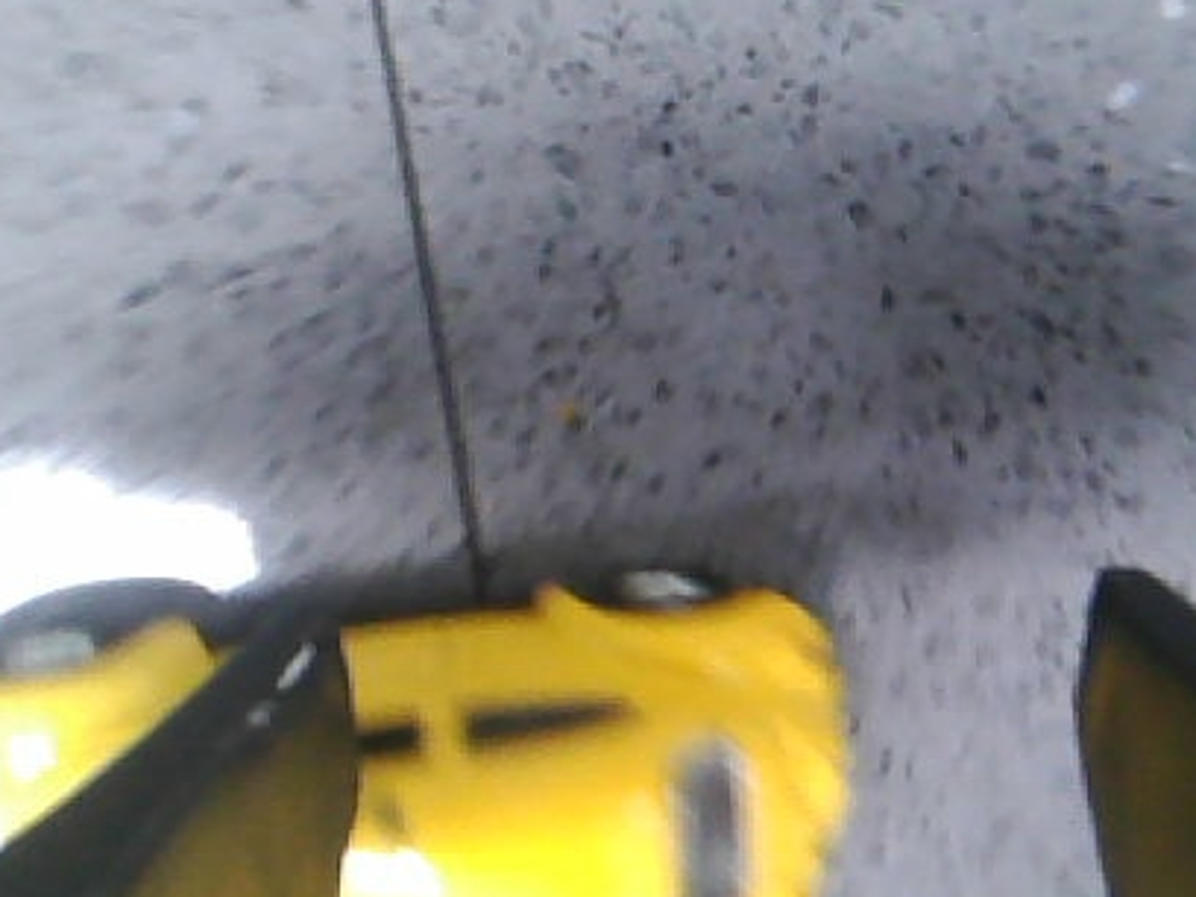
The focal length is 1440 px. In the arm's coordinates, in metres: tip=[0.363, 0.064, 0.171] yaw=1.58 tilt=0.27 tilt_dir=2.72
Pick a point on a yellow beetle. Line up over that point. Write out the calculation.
Yellow beetle: at (602, 798)
Spot straight below the gripper: (680, 508)
Error right in the picture: about -0.011 m
Error up in the picture: about -0.020 m
Picture right, in the arm's axes = (cos(yaw), sin(yaw)) = (cos(1.58), sin(1.58)) = (-0.009, 1.000)
Picture up, in the arm's axes = (-sin(yaw), cos(yaw)) = (-1.000, -0.009)
Move = error right * picture right + error up * picture up = -0.011 * (-0.009, 1.000) + (-0.020) * (-1.000, -0.009) = (0.020, -0.011) m
Goal = tip + move = (0.363, 0.064) + (0.020, -0.011) = (0.383, 0.053) m
Length of the move = sqrt(0.020^2 + (-0.011)^2) = 0.023 m
Lined up before moving (within 0.02 m)? 0.023 >= 0.02, so no
